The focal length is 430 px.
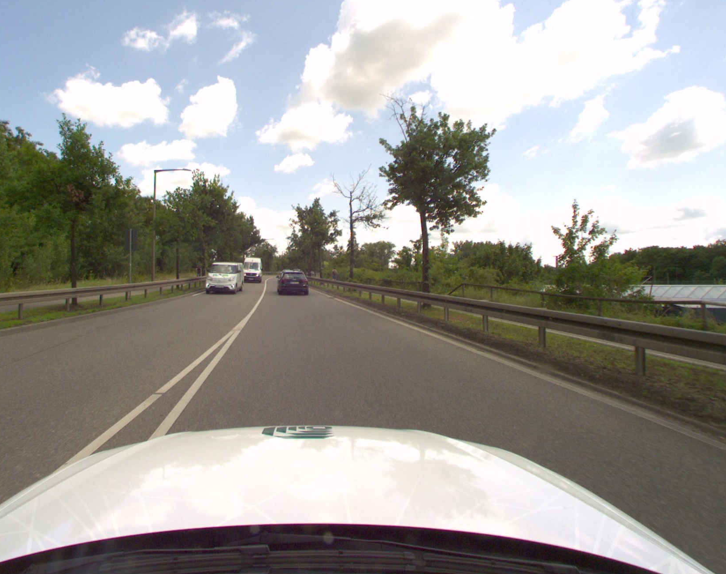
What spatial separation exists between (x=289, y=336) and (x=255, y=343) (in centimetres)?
99

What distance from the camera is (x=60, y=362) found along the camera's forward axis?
6417 mm

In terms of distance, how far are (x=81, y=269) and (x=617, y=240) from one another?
99.1 feet

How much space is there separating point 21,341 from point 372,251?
202 ft

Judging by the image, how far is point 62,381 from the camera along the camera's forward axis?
210 inches

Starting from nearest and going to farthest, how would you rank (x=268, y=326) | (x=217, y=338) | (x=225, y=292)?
(x=217, y=338) → (x=268, y=326) → (x=225, y=292)

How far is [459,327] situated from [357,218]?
18.0 m

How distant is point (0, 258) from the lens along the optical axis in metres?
15.9

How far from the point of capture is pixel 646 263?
14681 mm

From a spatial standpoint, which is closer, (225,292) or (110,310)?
(110,310)

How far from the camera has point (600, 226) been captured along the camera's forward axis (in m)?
15.3

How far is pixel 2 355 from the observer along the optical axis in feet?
22.0

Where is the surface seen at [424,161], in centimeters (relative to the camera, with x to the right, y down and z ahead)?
(190, -407, 1435)

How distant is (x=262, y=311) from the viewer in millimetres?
14726

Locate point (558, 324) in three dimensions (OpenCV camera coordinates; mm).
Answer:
(2964, 550, 7349)

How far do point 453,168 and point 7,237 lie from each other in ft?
58.1

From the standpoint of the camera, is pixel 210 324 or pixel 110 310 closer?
pixel 210 324

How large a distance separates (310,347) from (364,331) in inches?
95.2

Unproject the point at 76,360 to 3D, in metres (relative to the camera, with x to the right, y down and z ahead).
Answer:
(-4.82, 1.24, 6.57)

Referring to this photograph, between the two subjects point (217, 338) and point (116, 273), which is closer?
point (217, 338)

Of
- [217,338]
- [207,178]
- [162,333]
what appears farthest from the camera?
[207,178]

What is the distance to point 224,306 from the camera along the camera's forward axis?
53.7 feet

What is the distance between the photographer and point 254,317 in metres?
12.8
